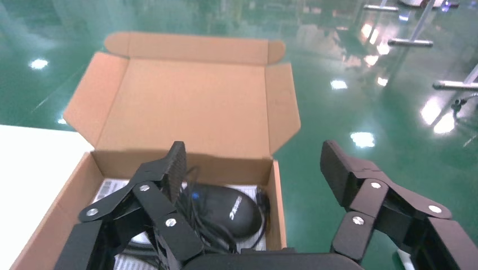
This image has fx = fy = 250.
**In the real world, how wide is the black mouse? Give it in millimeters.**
~47 millimeters

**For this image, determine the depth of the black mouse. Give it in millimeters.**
~280 millimeters

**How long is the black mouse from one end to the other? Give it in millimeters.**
~92 millimeters

